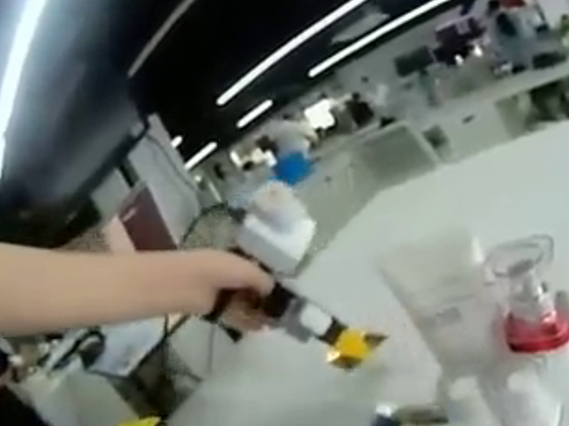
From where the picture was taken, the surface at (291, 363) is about 57 centimetres away.
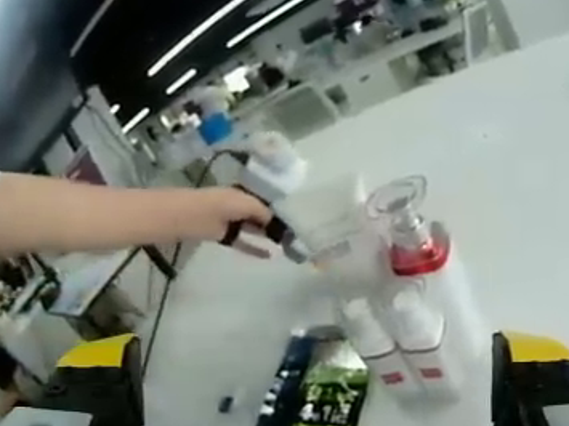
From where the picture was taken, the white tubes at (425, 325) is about 18 centimetres away.
